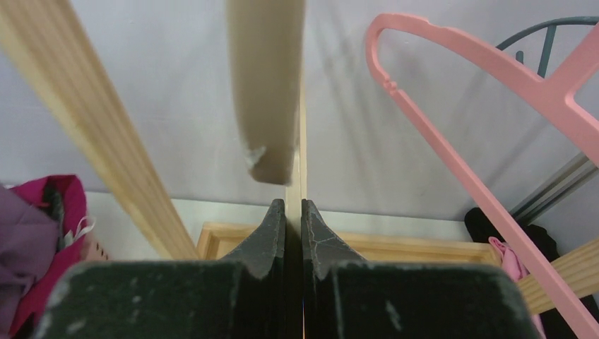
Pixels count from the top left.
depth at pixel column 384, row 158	0.542 metres
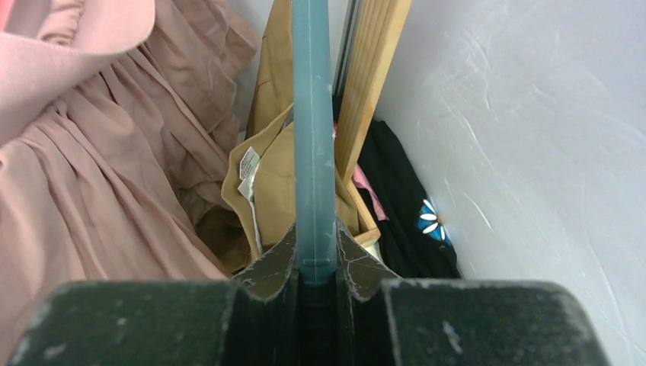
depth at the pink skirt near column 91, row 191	0.186 metres
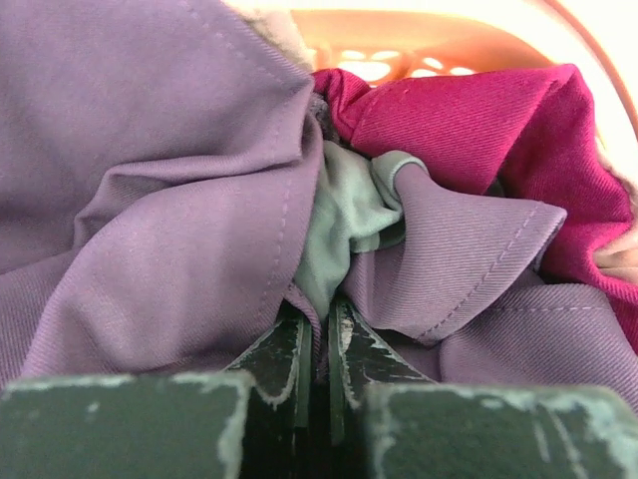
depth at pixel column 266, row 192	0.103 metres
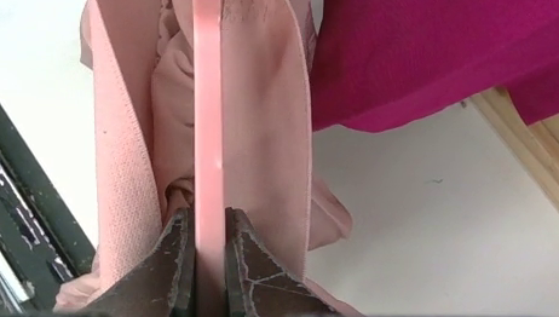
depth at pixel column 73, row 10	0.526 metres
